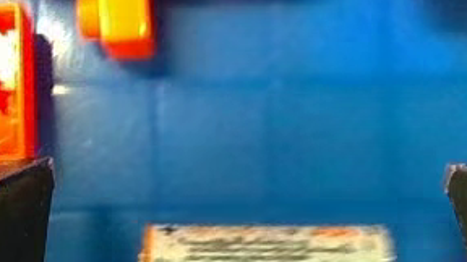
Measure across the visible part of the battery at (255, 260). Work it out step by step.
Actual size ≈ 4.7 cm
Opposite edges: (140, 260), (394, 260)
Size in pixels = 394 − 140 = 254 px
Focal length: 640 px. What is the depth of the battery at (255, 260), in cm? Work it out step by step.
Depth = focal length × actual size / size in pixels = 640 × 4.7 / 254 = 11.8 cm
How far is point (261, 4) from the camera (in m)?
0.13
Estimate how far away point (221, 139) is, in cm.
12.8
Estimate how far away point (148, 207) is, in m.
0.12
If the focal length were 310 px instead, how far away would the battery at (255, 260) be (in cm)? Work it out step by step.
Depth = focal length × actual size / size in pixels = 310 × 4.7 / 254 = 5.7 cm
